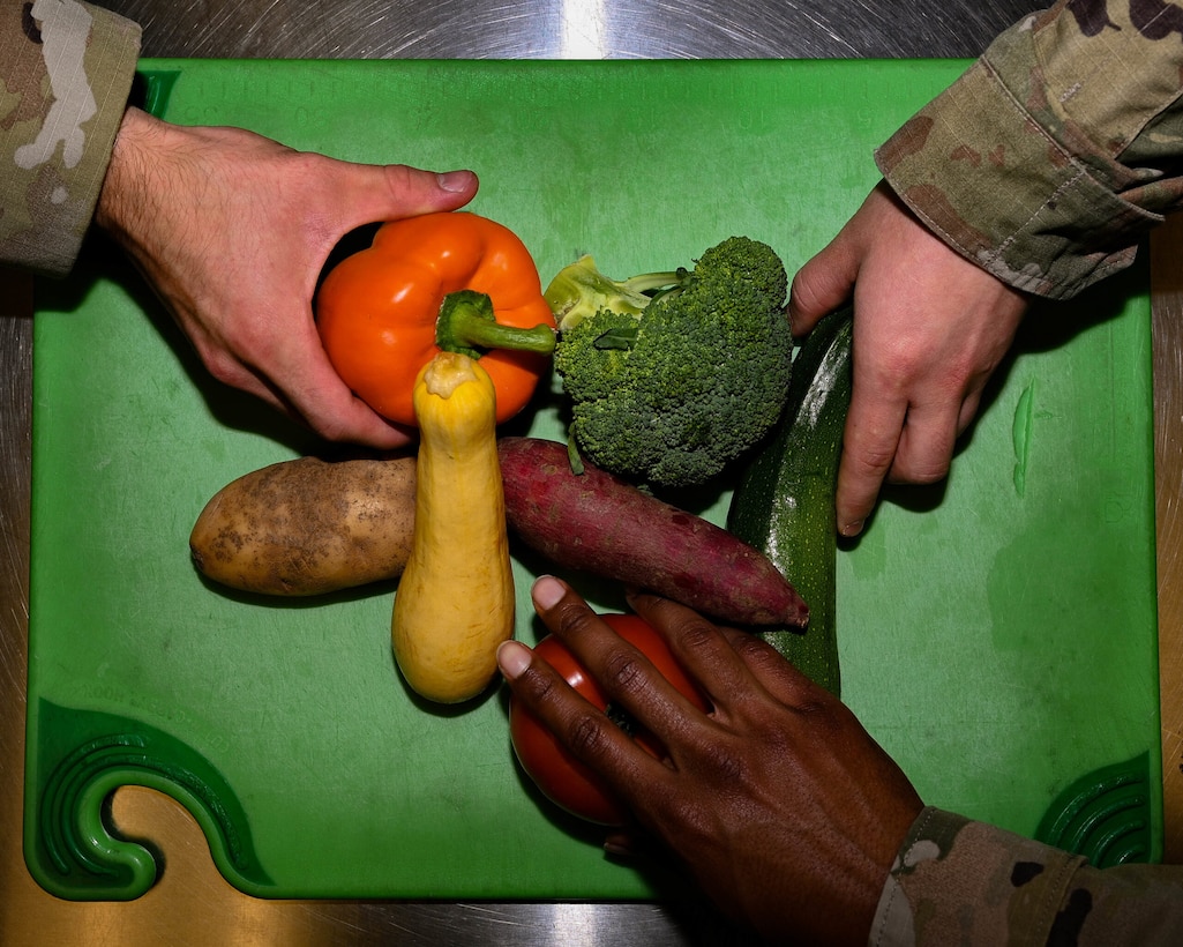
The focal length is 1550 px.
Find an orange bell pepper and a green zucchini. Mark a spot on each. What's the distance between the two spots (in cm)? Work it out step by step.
Orange bell pepper: at (436, 312), depth: about 65.1 cm
Green zucchini: at (802, 493), depth: about 68.7 cm
Offset in the image plane: about 17.6 cm
Depth offset = 68.7 - 65.1 = 3.6 cm
Straight-line distance = sqrt(offset in the image plane^2 + depth offset^2) = sqrt(17.6^2 + 3.6^2) = 18.0 cm
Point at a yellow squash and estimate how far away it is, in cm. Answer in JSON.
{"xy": [455, 538], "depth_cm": 64.3}
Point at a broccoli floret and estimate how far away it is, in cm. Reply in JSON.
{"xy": [674, 363], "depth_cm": 64.5}
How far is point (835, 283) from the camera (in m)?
0.673
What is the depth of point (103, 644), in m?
0.719
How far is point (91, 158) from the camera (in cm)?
65.2
